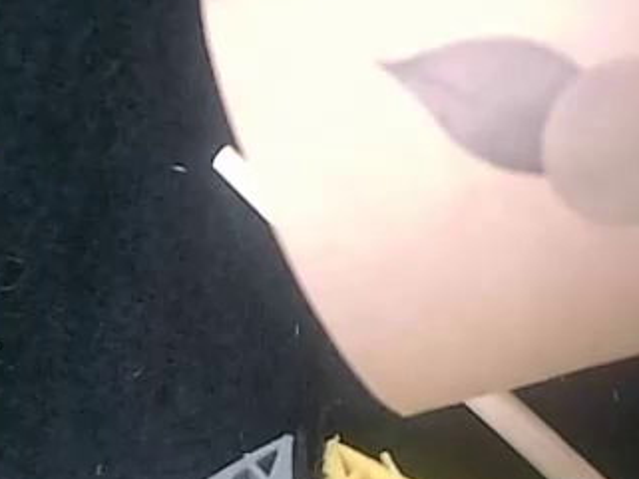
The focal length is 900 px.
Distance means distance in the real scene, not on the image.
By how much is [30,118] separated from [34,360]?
3.5 cm

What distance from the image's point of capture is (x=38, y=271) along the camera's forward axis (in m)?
0.13

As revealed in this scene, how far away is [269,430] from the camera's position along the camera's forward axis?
129mm

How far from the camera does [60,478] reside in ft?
0.43

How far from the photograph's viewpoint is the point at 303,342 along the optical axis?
130mm

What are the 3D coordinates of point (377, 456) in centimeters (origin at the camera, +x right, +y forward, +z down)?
(0.8, 12.6, 3.1)

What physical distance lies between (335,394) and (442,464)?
0.060 feet

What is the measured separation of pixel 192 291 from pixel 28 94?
0.04 meters

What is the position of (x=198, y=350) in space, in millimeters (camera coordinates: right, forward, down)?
(-17, 131, 16)

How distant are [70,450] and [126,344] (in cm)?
1.7

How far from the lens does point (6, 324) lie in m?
0.13

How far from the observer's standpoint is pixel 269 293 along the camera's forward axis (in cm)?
13.1

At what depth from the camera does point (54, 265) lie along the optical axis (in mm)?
133

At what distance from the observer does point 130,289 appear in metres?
0.13

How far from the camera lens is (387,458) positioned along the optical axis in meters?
0.12

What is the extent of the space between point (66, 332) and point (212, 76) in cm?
4.2

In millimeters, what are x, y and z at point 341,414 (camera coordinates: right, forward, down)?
(3, 128, 25)
